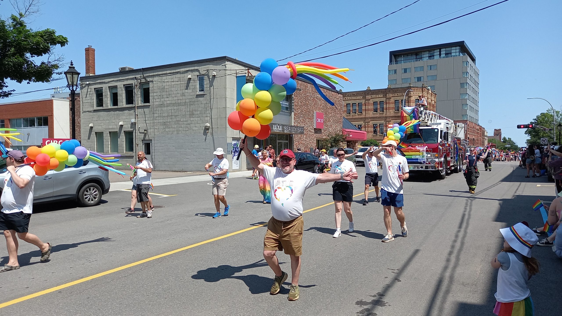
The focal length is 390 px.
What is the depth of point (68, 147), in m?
6.234
